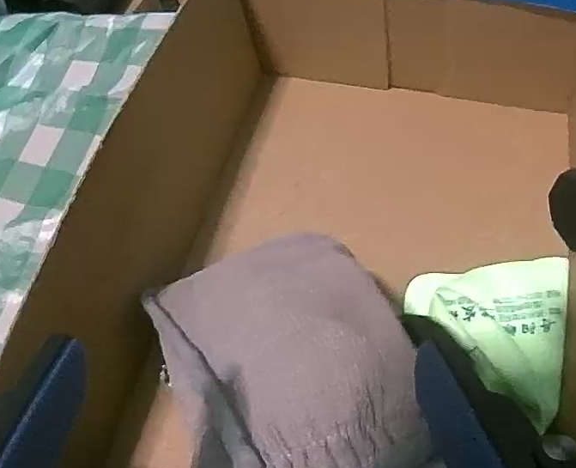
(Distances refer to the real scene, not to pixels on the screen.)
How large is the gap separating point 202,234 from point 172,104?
0.281 ft

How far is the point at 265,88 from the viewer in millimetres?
360

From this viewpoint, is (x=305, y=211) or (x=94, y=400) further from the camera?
(x=305, y=211)

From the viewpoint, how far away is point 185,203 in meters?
0.295

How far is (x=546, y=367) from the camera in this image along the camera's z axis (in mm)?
231

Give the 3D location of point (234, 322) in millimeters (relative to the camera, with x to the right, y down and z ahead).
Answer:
(-22, 37, 216)

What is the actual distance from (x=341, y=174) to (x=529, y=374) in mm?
162

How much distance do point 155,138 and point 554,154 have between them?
241mm

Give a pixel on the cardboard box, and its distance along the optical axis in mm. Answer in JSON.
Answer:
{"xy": [422, 170], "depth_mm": 315}

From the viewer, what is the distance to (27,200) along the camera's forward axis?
36.0 cm

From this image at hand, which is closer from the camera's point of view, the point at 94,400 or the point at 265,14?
the point at 94,400

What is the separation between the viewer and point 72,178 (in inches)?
14.38

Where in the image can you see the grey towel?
[302,393]

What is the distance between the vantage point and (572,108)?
300 mm

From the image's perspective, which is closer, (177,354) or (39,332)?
(39,332)

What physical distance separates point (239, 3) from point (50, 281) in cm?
21.0

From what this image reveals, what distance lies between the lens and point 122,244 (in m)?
0.242

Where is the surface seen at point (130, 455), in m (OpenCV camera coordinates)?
(-0.081, 0.119, 0.255)

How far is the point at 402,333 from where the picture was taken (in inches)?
7.32
